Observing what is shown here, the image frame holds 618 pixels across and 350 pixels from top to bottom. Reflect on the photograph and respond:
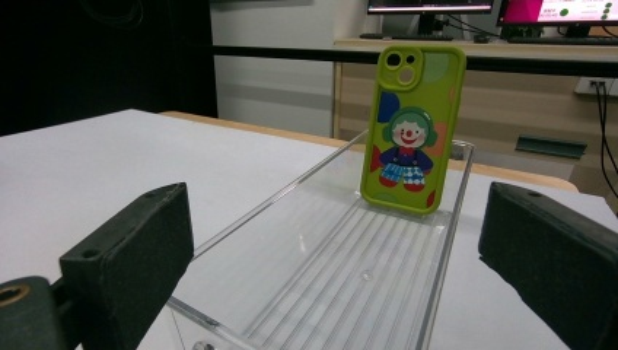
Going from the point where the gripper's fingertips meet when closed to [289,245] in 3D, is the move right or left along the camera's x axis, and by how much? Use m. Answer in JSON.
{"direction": "left", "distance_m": 0.022}

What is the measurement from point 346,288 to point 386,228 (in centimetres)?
8.5

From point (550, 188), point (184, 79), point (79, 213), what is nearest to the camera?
point (79, 213)

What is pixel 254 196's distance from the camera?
0.339 meters

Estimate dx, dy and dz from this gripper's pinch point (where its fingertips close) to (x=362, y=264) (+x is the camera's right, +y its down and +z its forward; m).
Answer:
(0.031, 0.061, 0.124)

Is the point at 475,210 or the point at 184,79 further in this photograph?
the point at 184,79

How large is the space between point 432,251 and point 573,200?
205 mm

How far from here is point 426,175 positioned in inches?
11.34

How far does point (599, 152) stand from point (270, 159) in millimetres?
1339

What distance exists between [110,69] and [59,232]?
55.27 inches

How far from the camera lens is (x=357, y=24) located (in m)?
1.671

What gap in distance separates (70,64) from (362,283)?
5.053ft

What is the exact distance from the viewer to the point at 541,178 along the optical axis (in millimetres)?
434

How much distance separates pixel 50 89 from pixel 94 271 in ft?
5.152

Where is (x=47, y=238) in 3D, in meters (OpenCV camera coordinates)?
(-0.220, 0.054, 0.265)

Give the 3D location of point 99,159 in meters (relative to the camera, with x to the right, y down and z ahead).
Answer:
(-0.284, -0.020, 0.429)

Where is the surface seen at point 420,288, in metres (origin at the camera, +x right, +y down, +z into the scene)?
(0.077, 0.078, 0.216)

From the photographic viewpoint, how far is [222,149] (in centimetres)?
47.0

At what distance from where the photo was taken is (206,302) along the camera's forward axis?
0.510ft

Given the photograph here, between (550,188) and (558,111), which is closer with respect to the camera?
(550,188)

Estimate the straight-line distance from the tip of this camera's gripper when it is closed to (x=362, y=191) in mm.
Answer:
208

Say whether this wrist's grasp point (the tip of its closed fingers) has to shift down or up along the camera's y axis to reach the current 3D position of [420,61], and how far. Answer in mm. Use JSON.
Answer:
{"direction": "up", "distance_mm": 106}

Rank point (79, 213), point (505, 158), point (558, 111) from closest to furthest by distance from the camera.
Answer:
point (79, 213)
point (558, 111)
point (505, 158)

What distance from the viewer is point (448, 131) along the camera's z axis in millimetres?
276

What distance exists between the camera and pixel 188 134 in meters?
0.532

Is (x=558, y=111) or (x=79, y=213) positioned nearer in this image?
(x=79, y=213)

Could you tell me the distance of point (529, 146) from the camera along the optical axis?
126.1 cm
